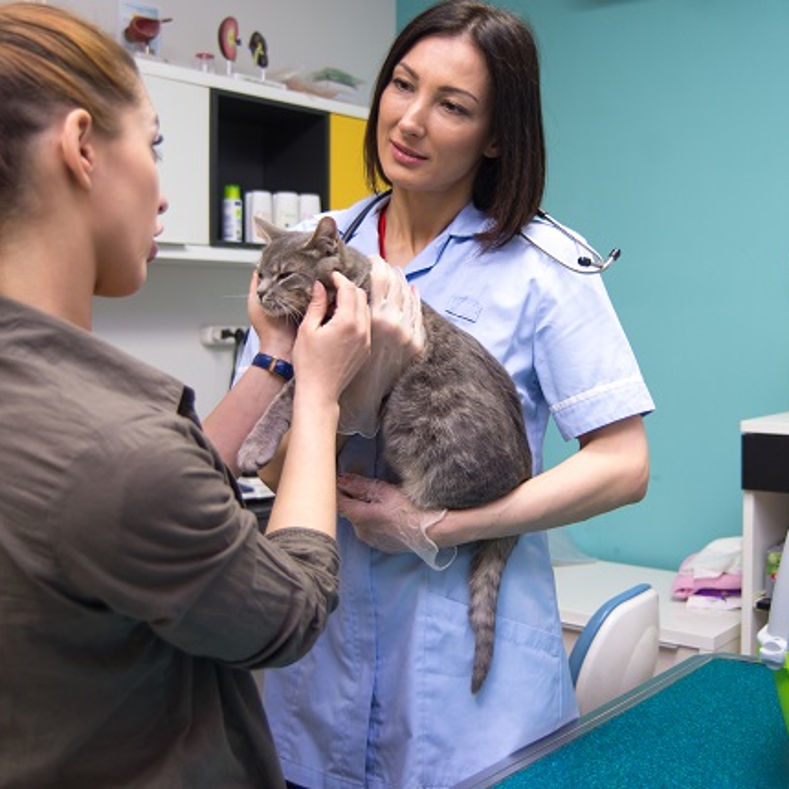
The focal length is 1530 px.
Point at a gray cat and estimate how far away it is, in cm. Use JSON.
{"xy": [419, 411], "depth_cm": 208.6}
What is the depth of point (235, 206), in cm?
341.8
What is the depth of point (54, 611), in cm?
150.4
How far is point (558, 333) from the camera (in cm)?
204.7
